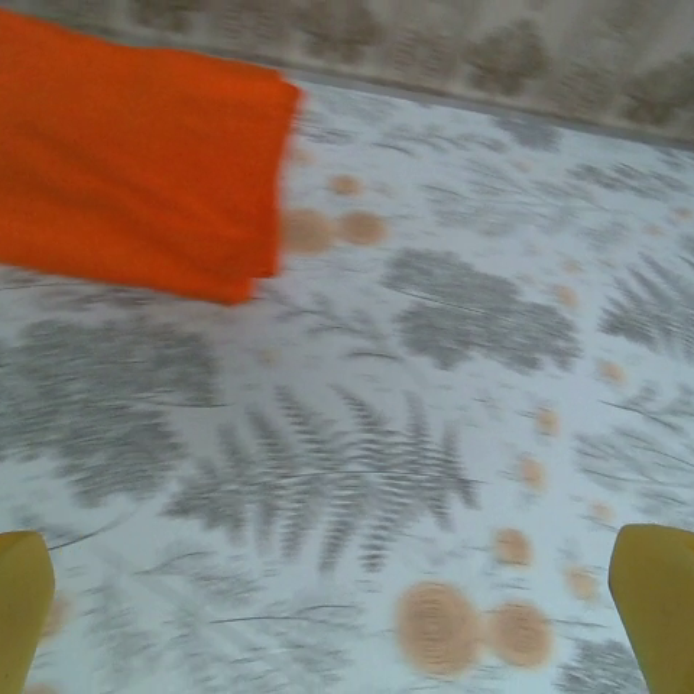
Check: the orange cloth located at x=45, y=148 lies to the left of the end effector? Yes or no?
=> yes
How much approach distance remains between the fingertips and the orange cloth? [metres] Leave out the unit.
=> 0.285
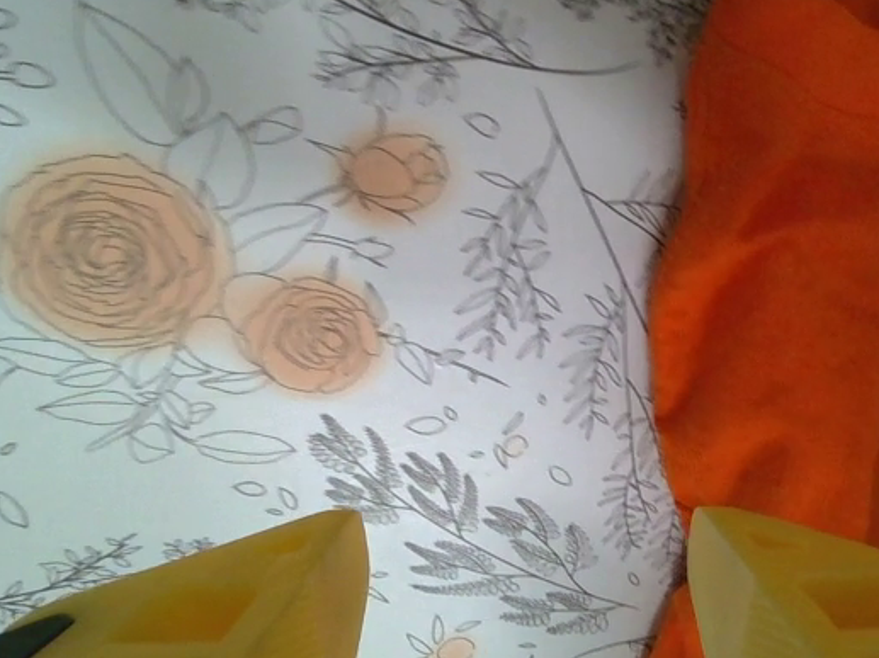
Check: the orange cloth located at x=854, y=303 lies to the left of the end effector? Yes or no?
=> no
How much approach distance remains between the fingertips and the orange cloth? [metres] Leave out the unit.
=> 0.068
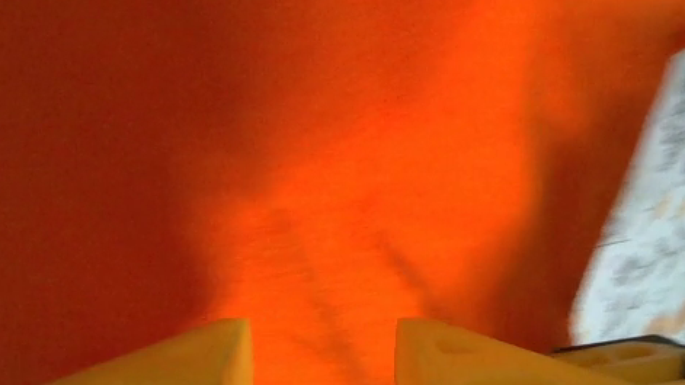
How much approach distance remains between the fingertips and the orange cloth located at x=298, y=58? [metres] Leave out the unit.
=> 0.046
